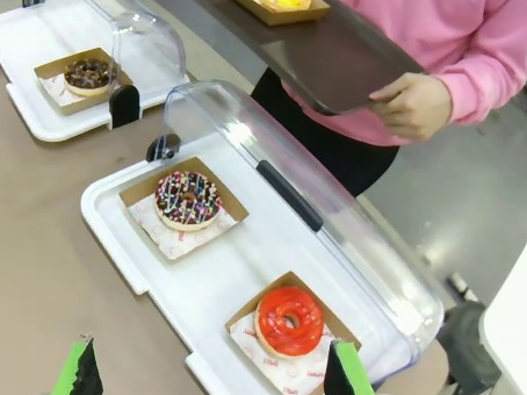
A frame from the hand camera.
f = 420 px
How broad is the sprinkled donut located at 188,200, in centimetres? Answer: About 9.1 centimetres across.
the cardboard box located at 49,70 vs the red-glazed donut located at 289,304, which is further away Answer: The farther one is the cardboard box.
